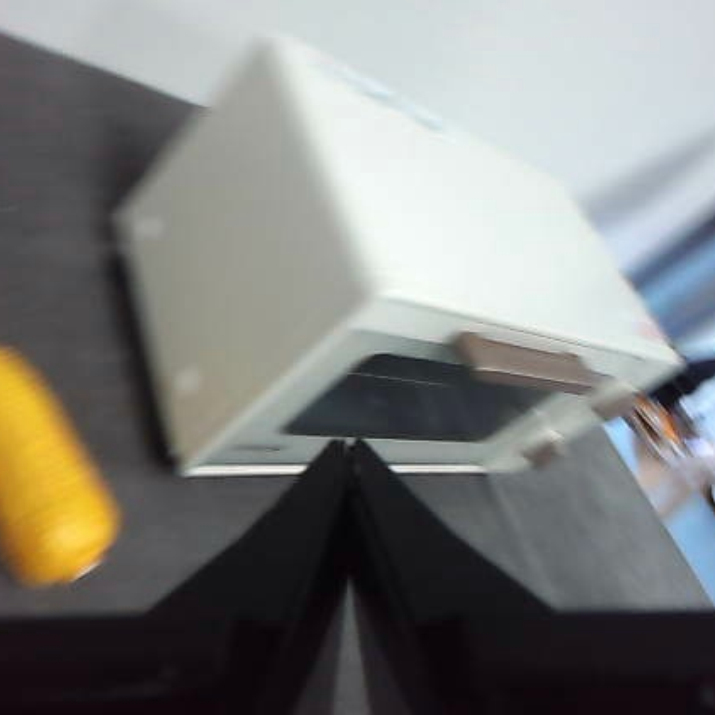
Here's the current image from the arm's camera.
### Which one is closer to the fingertips here, the beige bar handle or the cream-white boxy toaster oven? Tell me briefly.
Looks like the cream-white boxy toaster oven.

### In your own frame, how far and which ways do you need to move to touch the yellow corn cob? Tell me briefly.
Looks like 14.3 centimeters left, 14.2 centimeters down and 20.7 centimeters forward.

